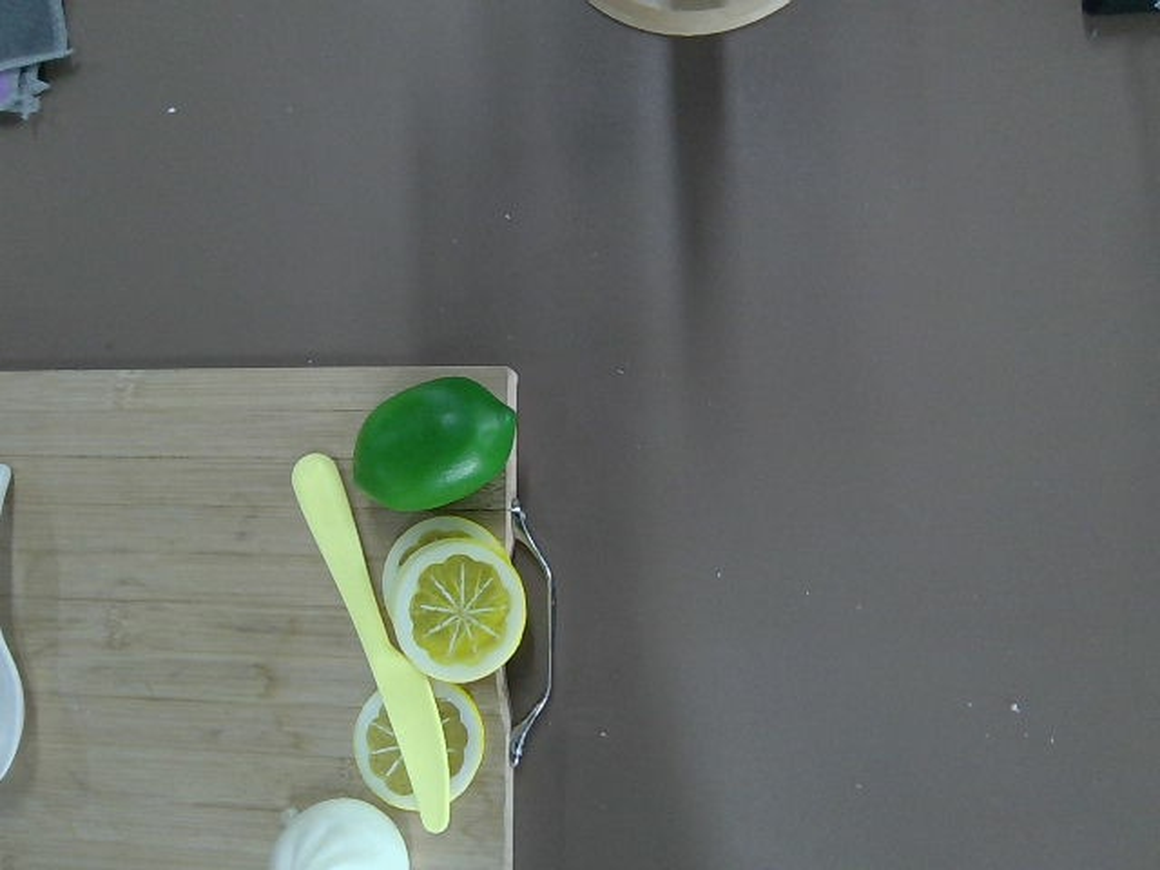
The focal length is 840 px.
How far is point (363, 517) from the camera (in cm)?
37.8
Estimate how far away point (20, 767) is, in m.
0.392
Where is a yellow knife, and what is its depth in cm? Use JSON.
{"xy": [323, 502], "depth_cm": 37.4}
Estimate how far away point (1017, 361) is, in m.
0.365
